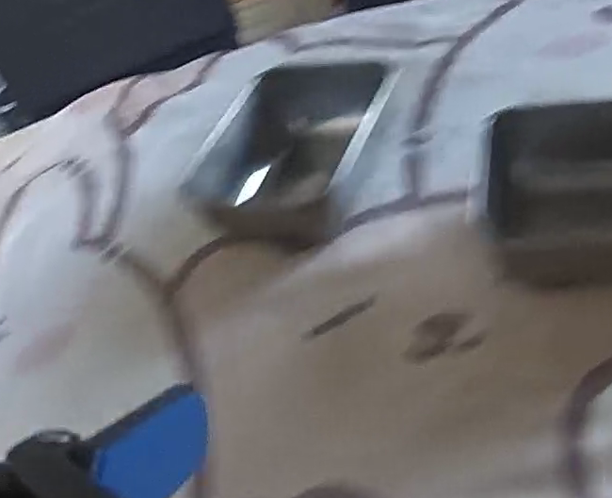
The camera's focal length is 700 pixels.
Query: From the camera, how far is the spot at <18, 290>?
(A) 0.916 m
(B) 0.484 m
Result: B
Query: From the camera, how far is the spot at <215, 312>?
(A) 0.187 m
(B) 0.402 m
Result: B
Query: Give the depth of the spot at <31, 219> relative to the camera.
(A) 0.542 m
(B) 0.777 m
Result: A
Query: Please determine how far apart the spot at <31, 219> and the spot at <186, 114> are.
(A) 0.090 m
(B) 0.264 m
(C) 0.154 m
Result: C
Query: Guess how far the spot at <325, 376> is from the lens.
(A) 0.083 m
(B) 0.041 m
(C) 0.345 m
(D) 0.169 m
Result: C
